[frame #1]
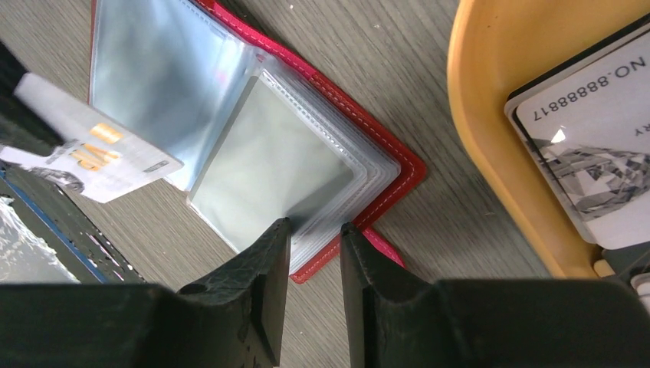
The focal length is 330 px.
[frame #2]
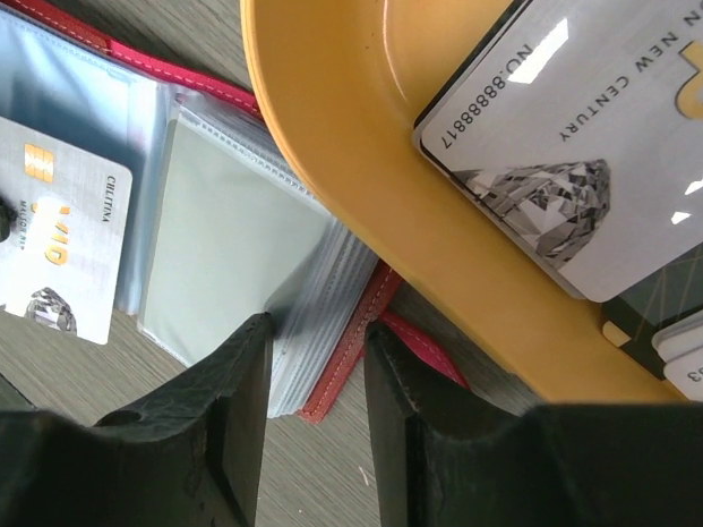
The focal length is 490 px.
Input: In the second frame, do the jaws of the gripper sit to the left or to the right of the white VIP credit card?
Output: right
